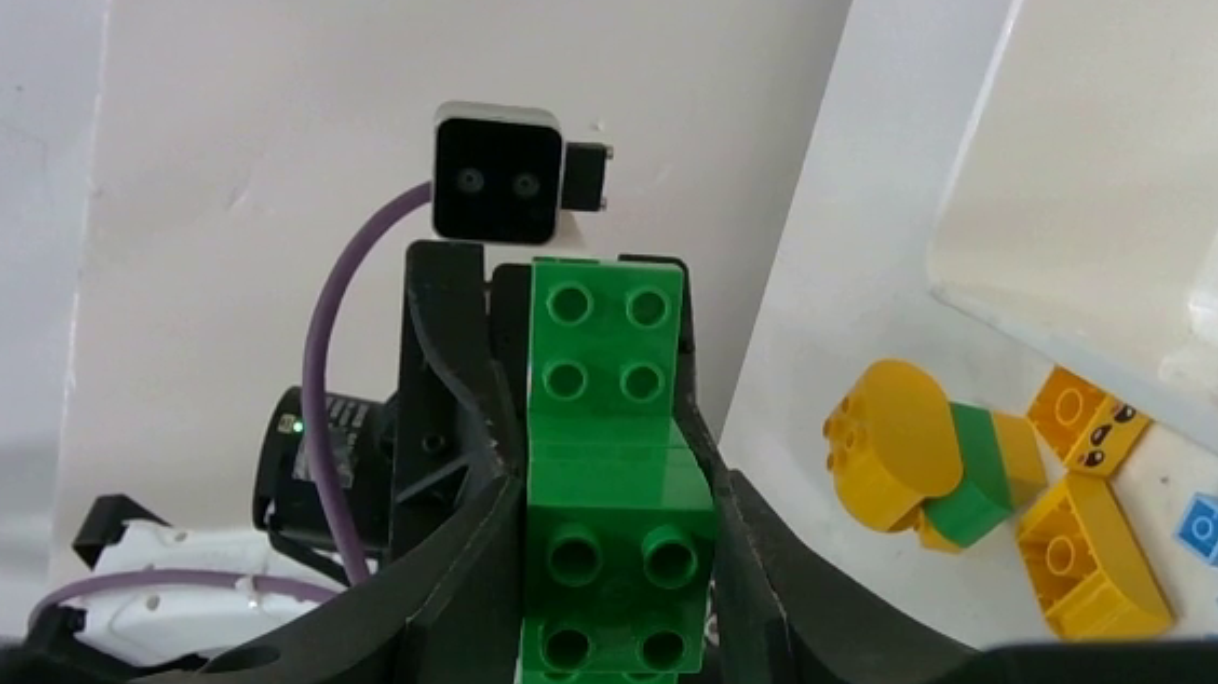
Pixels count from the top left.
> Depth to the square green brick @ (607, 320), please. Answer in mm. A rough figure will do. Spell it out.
One hundred seventy-four millimetres.
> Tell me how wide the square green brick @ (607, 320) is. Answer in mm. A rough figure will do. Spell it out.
Thirty millimetres.
